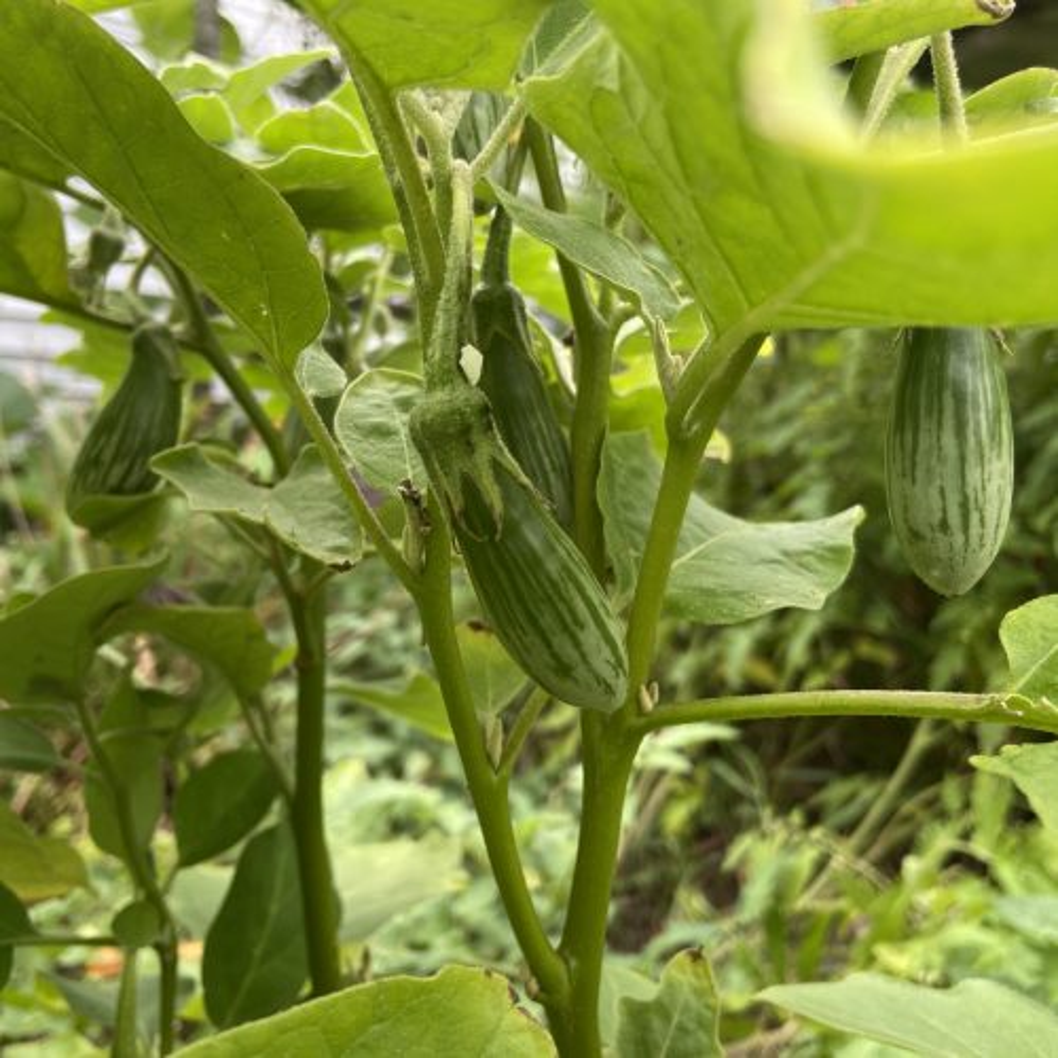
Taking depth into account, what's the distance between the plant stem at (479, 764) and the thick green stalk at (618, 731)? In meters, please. I'd say 0.037 meters.
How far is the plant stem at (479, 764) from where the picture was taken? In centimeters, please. 48.0 centimeters or so.
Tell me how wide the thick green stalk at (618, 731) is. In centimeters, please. Around 1.3 centimeters across.
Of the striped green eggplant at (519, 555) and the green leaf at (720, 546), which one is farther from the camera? Probably the green leaf.
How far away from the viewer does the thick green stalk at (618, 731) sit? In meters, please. Roughly 0.479 meters.
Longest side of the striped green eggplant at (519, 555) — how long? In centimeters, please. I make the striped green eggplant at (519, 555) about 8.5 centimeters.
